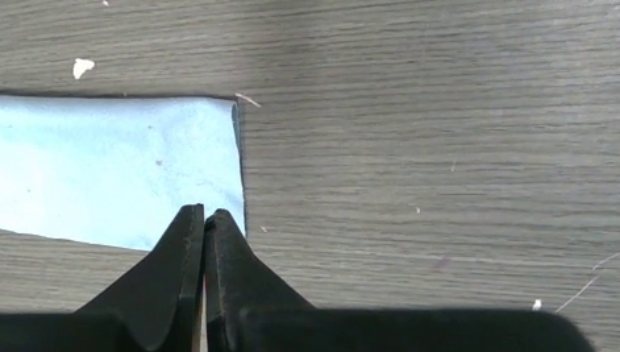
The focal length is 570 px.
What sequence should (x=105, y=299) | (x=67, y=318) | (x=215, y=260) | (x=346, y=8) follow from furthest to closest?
(x=346, y=8) > (x=215, y=260) > (x=105, y=299) > (x=67, y=318)

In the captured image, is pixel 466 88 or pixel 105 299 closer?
pixel 105 299

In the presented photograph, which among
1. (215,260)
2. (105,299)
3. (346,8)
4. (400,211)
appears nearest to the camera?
(105,299)

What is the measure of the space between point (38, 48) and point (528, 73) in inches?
6.68

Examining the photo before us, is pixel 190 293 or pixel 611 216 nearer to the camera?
pixel 190 293

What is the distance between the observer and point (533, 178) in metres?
0.197

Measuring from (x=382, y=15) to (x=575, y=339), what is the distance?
0.156 m

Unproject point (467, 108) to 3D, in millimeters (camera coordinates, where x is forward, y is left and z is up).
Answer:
(190, -49, 21)

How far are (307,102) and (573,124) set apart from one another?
0.266 feet

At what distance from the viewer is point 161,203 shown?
220mm

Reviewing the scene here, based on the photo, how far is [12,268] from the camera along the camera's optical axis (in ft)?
0.819

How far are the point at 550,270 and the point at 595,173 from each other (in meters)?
0.037

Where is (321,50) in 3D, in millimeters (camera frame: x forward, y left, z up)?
(188, -3, 41)

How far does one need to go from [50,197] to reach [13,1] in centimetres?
8.1

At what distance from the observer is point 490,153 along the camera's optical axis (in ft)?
0.640

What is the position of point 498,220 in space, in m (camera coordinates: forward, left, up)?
(0.204, -0.062, -0.015)

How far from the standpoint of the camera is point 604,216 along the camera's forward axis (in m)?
0.199

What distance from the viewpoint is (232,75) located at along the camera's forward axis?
0.643 ft

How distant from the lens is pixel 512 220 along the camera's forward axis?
0.667 feet

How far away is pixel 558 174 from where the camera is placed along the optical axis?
7.67 inches

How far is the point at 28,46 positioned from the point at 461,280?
0.182 m

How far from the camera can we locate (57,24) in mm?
197

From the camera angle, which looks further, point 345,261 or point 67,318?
point 345,261
